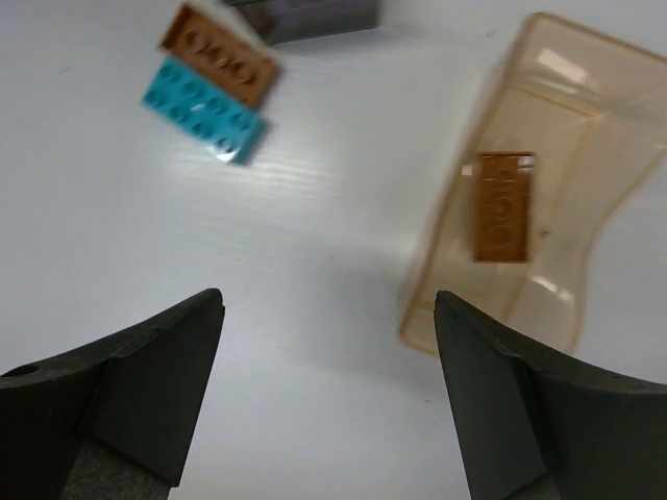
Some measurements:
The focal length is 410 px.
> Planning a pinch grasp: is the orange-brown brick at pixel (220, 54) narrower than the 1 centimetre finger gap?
no
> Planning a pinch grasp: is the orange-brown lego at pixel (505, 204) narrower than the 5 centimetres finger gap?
yes
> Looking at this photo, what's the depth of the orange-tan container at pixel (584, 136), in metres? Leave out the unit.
0.238
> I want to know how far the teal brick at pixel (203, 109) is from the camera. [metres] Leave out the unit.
0.231
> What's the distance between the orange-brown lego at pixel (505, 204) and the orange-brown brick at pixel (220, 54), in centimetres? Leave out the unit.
18.7
